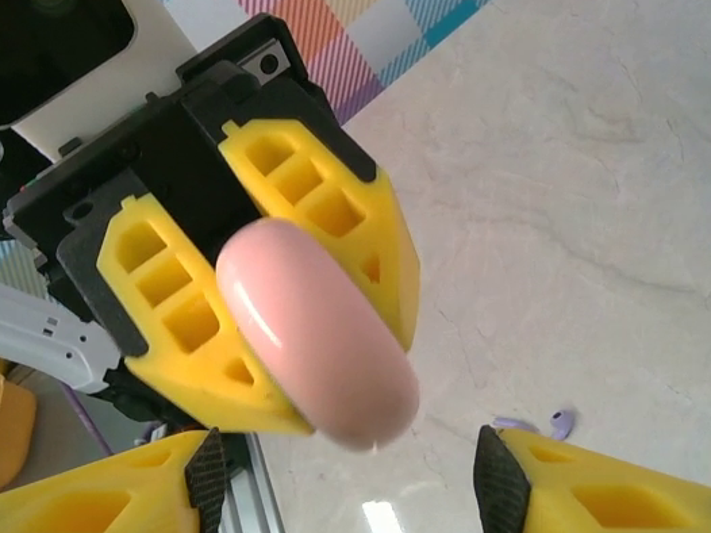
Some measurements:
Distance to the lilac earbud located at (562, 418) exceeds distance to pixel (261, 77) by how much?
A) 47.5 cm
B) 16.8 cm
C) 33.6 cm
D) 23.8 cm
D) 23.8 cm
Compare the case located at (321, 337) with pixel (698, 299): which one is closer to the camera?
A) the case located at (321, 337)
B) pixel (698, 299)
A) the case located at (321, 337)
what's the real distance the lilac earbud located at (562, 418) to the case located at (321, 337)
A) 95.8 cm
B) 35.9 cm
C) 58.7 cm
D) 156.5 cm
B) 35.9 cm
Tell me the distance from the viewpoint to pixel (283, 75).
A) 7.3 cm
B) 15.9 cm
B) 15.9 cm
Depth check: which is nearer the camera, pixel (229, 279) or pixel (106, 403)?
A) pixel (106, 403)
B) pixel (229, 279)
B) pixel (229, 279)
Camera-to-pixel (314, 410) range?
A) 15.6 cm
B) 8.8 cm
B) 8.8 cm
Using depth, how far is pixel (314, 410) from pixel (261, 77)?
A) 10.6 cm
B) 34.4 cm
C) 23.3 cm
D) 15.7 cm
A) 10.6 cm
